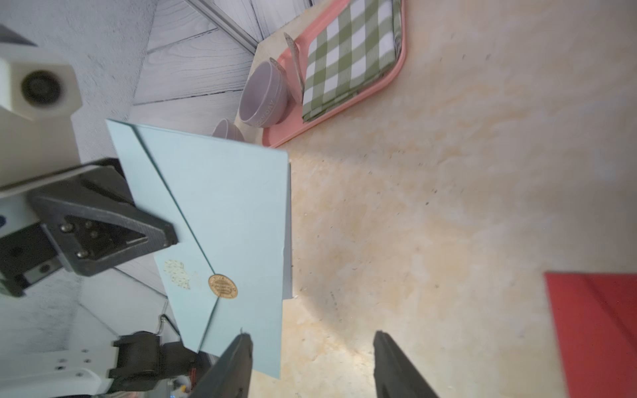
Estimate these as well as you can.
how much further does the gripper need to advance to be level with the pink tray @ (379,86)
Answer:
Moving straight along its axis, the tool tip reaches the level of the pink tray @ (379,86) after 254 millimetres.
how much further does the gripper need to advance to be level with the gold seal @ (223,286)
Answer:
Moving straight along its axis, the tool tip reaches the level of the gold seal @ (223,286) after 62 millimetres.
how much further does the gripper need to advance to be level with the green checked cloth @ (348,55)
Answer:
Moving straight along its axis, the tool tip reaches the level of the green checked cloth @ (348,55) after 330 millimetres.
